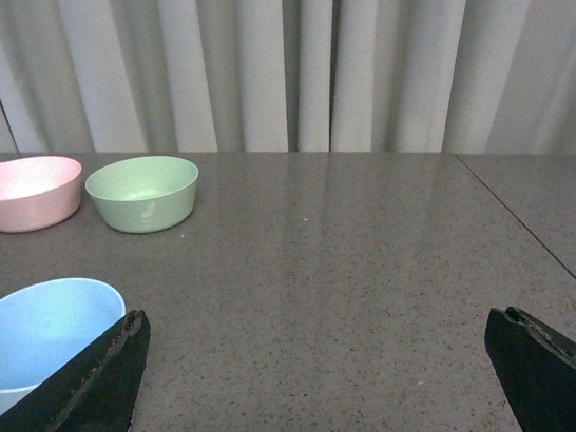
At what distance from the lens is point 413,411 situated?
256mm

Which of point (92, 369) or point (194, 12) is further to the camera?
point (194, 12)

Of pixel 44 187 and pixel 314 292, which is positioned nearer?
pixel 314 292

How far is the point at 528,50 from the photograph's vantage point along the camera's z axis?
600mm

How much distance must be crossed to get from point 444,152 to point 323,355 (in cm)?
48.4

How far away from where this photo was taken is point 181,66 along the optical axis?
1.928 feet

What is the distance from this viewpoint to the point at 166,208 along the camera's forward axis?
0.421 metres

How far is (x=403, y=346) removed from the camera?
0.997 feet

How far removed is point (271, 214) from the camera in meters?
0.478

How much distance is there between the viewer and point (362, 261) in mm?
398

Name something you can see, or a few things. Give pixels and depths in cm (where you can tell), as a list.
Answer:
- green bowl (142, 191)
- pale curtain (358, 61): 58.5 cm
- pink bowl (22, 191)

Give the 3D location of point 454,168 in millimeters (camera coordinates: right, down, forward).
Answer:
(235, -68, 604)

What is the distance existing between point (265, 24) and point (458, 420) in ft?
1.648

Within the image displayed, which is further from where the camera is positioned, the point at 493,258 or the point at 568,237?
the point at 568,237

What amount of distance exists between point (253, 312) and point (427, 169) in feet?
1.232

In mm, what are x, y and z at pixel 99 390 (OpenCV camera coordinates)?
(-34, 32, 74)

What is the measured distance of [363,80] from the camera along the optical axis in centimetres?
60.2

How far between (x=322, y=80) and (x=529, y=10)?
0.286m
